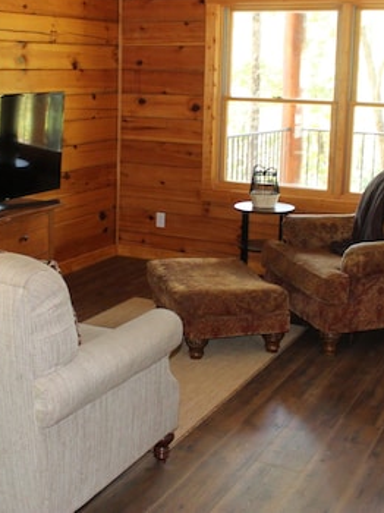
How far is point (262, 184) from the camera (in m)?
5.484
